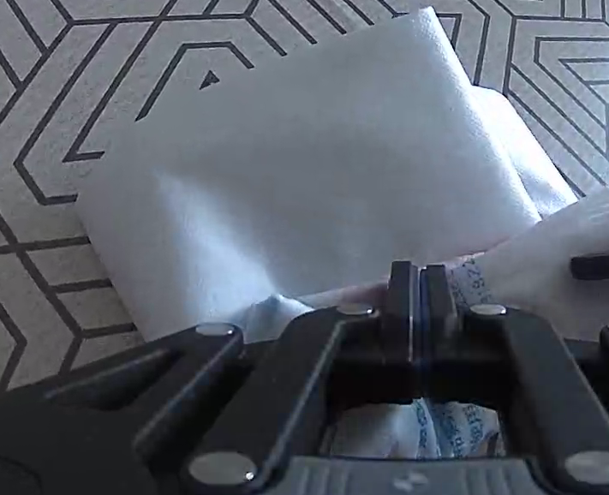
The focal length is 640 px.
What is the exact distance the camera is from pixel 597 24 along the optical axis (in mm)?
284

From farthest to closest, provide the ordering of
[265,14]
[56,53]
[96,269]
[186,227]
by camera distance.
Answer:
1. [265,14]
2. [56,53]
3. [96,269]
4. [186,227]

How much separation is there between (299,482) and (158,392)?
29 millimetres

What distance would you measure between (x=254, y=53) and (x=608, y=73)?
0.559ft

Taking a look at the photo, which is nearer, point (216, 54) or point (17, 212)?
point (17, 212)

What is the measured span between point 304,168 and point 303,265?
2.4 cm

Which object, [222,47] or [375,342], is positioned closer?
[375,342]

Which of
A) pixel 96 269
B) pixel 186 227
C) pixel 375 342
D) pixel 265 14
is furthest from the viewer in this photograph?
pixel 265 14

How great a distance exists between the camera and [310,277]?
157 millimetres

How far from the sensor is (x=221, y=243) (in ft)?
0.490

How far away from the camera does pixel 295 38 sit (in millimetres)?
222

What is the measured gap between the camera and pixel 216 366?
3.59 inches

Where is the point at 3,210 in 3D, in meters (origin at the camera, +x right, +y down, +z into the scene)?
(-0.085, -0.007, 0.166)

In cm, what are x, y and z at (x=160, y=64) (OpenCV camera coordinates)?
(-4.8, -5.8, 20.1)

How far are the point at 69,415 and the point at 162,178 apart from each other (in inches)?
3.30

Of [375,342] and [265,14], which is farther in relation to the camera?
[265,14]

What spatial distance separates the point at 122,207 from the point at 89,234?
0.72 inches

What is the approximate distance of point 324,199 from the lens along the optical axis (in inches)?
6.19

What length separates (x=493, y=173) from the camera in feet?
0.548

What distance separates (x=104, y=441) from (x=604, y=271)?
0.136 meters

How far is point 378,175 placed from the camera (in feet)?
0.523

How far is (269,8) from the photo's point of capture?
22.4cm

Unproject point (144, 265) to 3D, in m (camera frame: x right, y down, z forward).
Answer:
(-0.038, 0.005, 0.151)
